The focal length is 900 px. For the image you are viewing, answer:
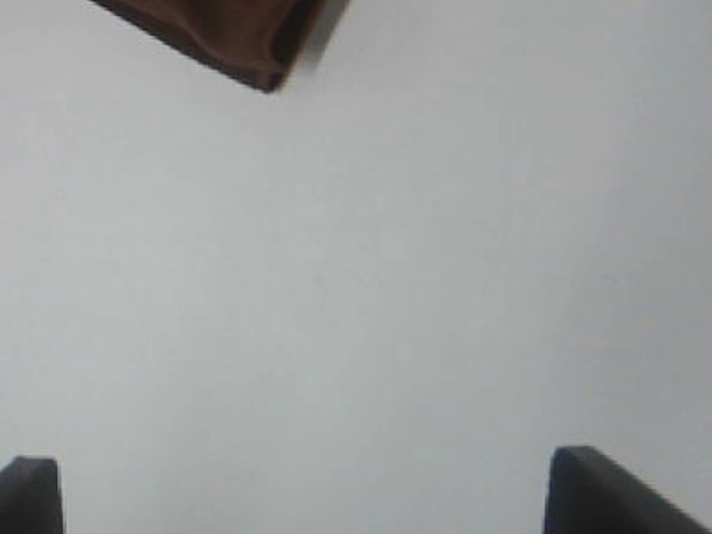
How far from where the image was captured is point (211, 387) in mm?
362

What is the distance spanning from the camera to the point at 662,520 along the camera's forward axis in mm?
98

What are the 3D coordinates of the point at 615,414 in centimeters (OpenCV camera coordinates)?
(9.2, 5.2, 32.7)

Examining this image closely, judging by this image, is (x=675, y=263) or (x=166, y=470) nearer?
(x=675, y=263)

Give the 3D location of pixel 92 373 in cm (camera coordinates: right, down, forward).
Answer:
(-11.1, 4.5, 37.4)

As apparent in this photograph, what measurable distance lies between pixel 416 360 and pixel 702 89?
0.135m

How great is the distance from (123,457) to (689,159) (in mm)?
248

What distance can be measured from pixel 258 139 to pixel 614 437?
0.172m

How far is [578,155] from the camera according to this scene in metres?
0.322

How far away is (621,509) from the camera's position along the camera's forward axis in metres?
0.100

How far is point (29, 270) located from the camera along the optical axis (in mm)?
377

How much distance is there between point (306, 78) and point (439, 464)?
155 mm

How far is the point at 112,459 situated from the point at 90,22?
0.181 meters

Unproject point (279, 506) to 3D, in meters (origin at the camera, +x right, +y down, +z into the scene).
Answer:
(-0.031, 0.096, 0.359)

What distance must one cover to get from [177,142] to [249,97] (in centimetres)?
3.5

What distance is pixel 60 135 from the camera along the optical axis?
1.207 feet

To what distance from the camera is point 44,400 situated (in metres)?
0.381

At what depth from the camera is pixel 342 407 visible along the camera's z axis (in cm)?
35.0

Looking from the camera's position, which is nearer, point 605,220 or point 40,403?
point 605,220

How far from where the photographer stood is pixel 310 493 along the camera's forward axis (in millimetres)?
356
